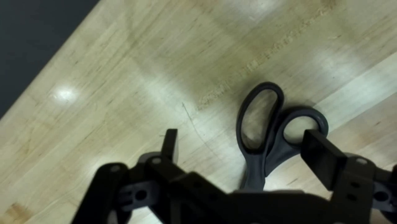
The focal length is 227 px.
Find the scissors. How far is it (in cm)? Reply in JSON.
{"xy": [256, 170], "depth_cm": 20.3}
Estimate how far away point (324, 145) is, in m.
0.133
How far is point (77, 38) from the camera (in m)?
0.202
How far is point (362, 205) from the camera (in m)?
0.079
